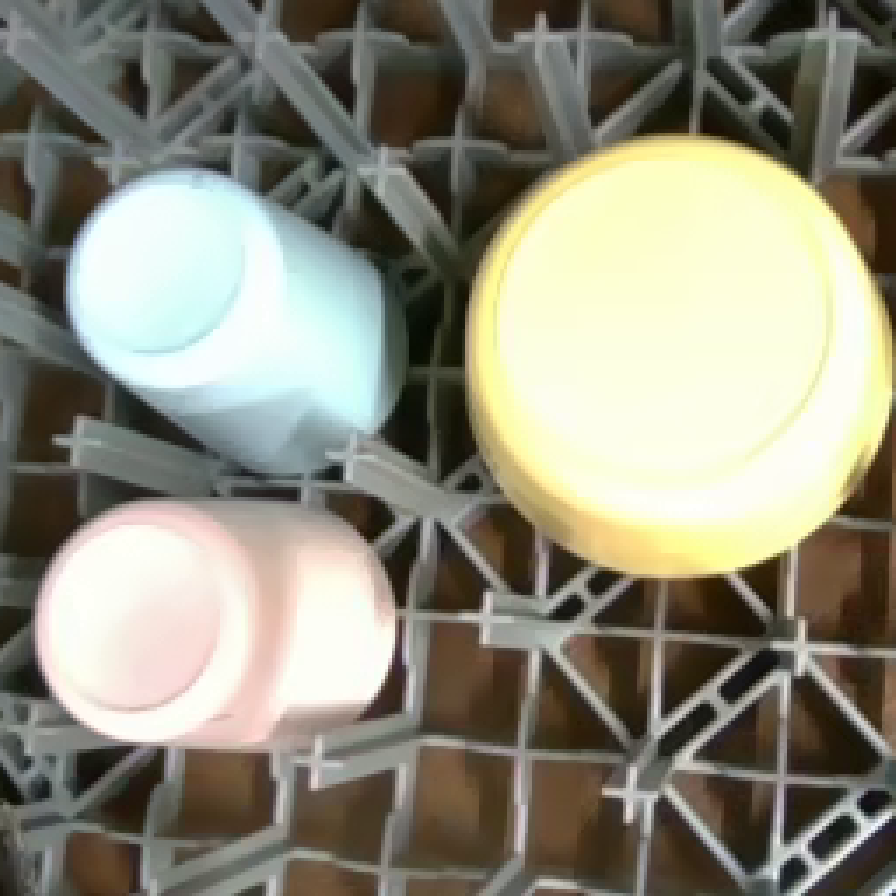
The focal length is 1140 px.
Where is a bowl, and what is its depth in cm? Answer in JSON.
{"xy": [677, 351], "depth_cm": 27.5}
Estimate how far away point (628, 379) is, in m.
0.276
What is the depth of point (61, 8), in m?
0.401
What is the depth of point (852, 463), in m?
0.286
